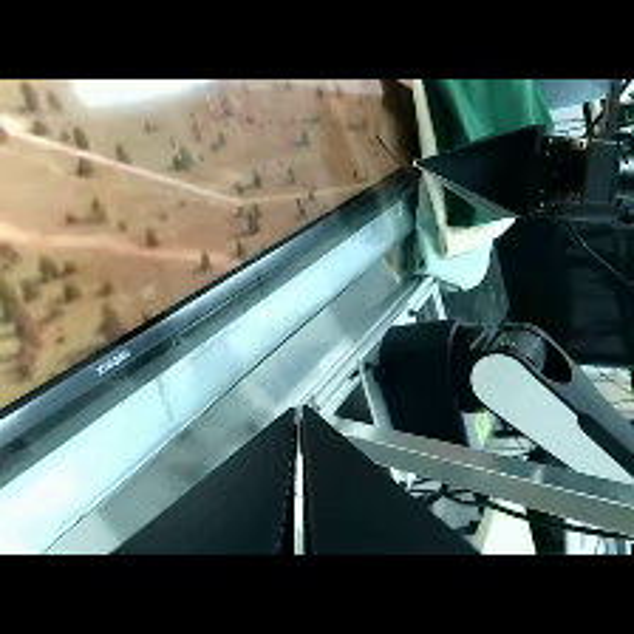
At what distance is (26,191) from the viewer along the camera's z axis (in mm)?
359

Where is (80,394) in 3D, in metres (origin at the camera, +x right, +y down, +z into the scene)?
(-0.119, 0.037, 0.376)

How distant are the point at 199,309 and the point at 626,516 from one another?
0.286 meters

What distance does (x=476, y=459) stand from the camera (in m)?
0.389

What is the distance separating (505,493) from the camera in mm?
367

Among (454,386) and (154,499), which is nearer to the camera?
(154,499)

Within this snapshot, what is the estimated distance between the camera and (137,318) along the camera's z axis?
0.420 metres

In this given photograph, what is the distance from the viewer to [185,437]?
0.430 m

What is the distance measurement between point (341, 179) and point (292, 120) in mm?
91

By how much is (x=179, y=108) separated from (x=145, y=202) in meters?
0.080

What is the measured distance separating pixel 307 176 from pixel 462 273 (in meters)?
0.307

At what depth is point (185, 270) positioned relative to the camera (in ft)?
1.515

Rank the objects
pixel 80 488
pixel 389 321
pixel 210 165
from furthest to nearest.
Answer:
pixel 389 321 > pixel 210 165 > pixel 80 488

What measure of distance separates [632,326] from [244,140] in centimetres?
122.6

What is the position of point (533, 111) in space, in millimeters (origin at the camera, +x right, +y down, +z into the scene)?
(280, -255, 801)

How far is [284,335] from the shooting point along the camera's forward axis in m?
0.544

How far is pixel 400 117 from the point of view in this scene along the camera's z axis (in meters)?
0.779

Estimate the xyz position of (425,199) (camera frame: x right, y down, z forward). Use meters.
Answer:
(0.154, -0.152, 0.802)

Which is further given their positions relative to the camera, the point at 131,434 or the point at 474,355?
the point at 474,355

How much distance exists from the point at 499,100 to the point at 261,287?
0.435 metres

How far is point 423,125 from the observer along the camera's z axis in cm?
74.2

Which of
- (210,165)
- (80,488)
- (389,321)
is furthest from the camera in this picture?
(389,321)

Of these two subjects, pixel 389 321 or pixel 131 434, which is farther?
pixel 389 321
